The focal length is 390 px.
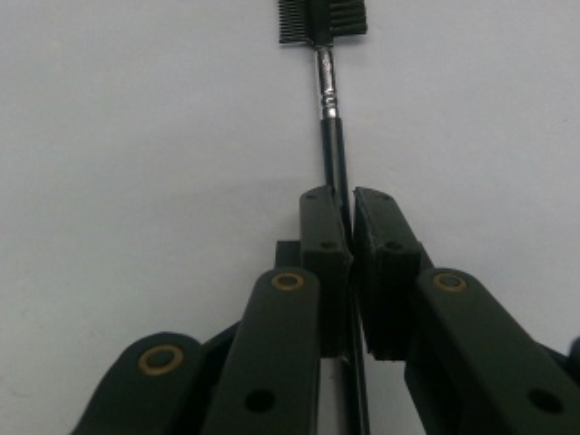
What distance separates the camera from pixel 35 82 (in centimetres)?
12.0

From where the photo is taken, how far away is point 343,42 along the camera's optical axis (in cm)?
11.9

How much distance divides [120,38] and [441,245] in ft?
0.374

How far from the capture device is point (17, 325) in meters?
0.114

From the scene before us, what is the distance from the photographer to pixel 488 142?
0.376 ft

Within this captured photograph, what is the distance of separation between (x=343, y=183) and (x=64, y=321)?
8.9cm

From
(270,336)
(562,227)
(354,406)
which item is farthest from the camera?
(562,227)

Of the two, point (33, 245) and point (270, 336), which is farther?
point (33, 245)

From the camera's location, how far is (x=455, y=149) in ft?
0.376

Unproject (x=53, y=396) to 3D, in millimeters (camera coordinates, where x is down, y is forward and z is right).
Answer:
(50, 112, -66)

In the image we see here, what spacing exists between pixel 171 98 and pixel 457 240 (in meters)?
0.094

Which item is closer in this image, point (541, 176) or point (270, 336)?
point (270, 336)

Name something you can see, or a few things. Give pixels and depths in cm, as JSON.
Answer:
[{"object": "brush", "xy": [325, 55], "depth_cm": 11.6}]

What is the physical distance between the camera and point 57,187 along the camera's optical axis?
11.7 cm

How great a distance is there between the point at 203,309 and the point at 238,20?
0.087m

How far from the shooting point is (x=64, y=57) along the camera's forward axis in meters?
0.121

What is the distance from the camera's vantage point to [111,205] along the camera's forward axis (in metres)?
0.116

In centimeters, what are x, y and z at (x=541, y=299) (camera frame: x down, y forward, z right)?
(2.4, 11.0, 7.2)
